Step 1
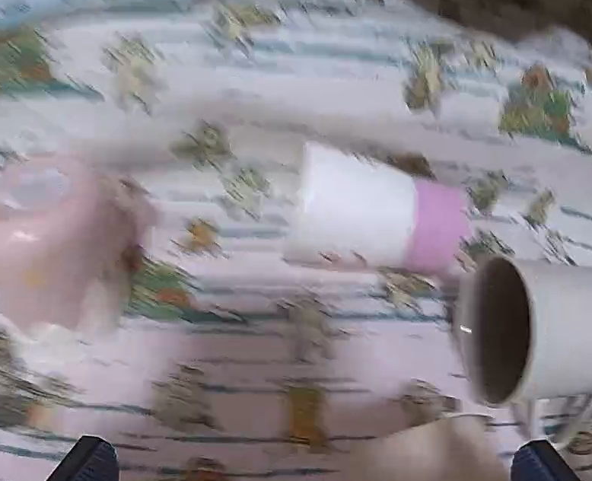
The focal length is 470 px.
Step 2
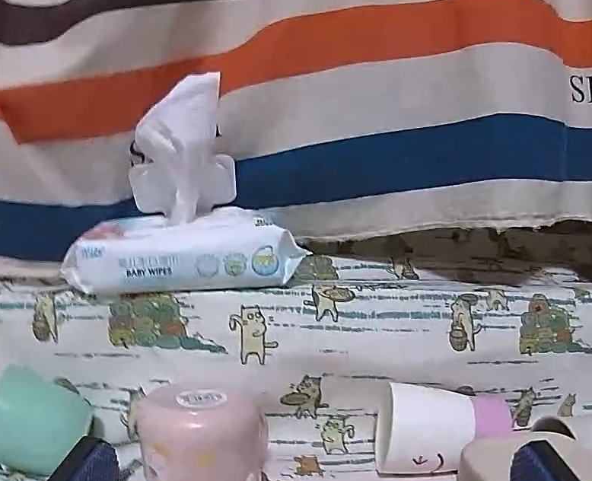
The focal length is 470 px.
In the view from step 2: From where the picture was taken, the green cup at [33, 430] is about 12.4 inches away.
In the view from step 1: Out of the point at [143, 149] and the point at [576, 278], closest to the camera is the point at [576, 278].
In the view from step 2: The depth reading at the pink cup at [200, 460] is 9.9 inches.
